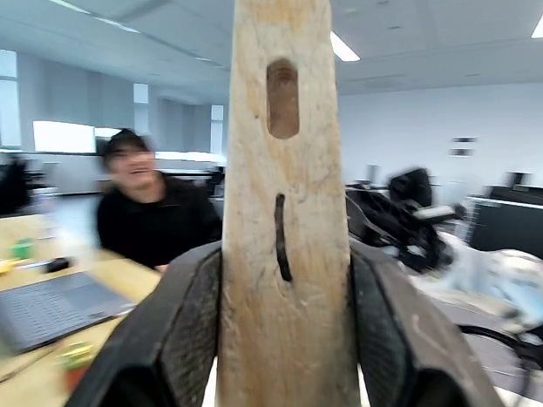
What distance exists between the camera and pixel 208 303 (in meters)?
0.071

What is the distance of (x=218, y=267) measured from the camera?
0.260 feet

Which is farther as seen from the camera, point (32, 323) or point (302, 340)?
point (32, 323)

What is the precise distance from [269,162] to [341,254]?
3.6 centimetres

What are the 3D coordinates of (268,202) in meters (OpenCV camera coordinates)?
(-0.001, 0.000, 0.081)

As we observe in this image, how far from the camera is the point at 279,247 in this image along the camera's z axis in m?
0.078

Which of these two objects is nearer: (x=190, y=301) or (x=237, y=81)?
(x=190, y=301)

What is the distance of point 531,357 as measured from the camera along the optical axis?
0.757 ft

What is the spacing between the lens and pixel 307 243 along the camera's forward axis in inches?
3.07

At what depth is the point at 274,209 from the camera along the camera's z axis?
8.1cm

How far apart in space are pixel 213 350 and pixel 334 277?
0.041 m

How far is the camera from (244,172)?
0.084 meters

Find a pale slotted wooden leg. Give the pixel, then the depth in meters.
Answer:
[285, 167], 0.083 meters

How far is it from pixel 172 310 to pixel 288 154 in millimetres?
54

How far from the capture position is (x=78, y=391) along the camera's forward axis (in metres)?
0.046

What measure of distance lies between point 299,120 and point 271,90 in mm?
15

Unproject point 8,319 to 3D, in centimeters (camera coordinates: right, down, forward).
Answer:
(-62.0, 27.3, 61.5)

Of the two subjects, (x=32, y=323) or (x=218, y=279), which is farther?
(x=32, y=323)
